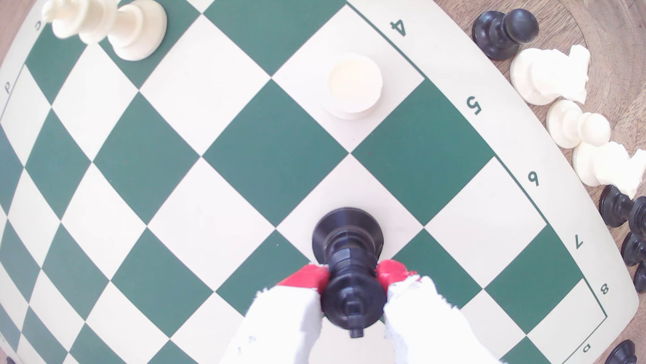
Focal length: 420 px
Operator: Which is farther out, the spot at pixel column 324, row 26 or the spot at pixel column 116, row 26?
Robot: The spot at pixel column 324, row 26
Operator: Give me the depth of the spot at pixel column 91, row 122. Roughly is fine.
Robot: Around 0.13 meters
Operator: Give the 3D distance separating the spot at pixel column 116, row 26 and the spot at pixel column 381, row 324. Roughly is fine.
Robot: Around 0.14 meters
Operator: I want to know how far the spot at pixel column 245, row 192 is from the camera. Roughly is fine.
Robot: Around 0.14 meters
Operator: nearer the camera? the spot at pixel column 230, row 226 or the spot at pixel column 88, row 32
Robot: The spot at pixel column 88, row 32
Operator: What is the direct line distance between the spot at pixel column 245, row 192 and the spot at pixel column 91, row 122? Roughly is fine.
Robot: Around 0.07 meters
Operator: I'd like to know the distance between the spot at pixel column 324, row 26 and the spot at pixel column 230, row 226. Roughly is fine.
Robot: Around 0.08 meters
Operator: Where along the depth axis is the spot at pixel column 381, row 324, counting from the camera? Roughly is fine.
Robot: Around 0.15 meters
